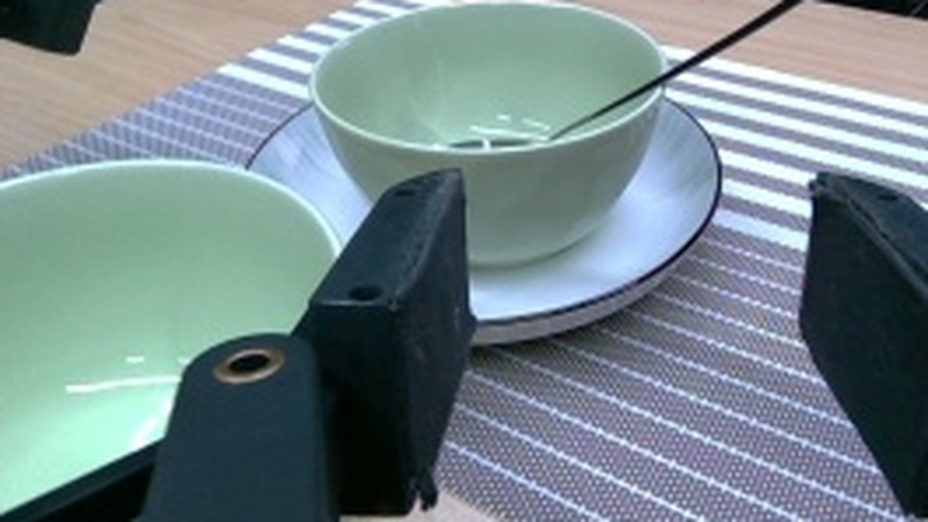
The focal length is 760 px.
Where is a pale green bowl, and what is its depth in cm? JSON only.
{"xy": [467, 71], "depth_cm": 31.6}
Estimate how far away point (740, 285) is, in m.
0.278
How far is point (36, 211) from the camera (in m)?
0.182
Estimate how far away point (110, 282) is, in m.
0.194
